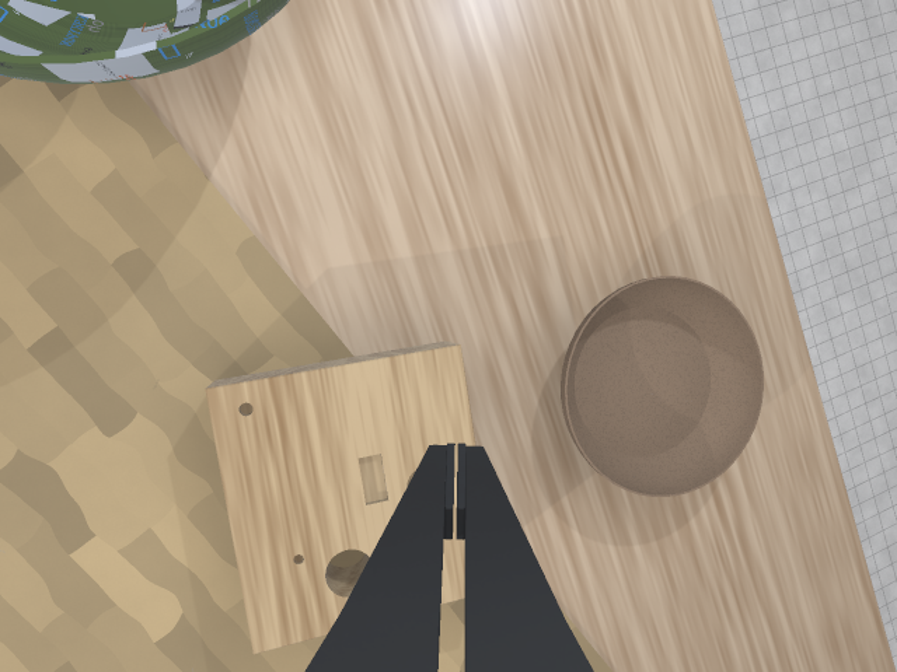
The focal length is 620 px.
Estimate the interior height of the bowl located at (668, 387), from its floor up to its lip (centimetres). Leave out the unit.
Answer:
2.2
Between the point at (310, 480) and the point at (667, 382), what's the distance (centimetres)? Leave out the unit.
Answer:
18.9
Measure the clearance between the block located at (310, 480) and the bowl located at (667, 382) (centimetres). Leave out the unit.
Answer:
4.7
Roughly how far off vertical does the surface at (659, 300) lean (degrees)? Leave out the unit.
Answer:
51
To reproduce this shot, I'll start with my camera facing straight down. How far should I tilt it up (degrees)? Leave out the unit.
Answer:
13
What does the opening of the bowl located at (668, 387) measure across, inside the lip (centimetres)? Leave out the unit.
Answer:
10.6
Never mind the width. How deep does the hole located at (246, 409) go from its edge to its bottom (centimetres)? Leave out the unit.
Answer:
0.5
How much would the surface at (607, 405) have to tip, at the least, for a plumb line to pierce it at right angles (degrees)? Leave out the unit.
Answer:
0
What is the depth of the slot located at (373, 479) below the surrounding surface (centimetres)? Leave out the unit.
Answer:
0.3
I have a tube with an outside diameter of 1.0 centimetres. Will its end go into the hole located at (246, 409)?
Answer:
No.
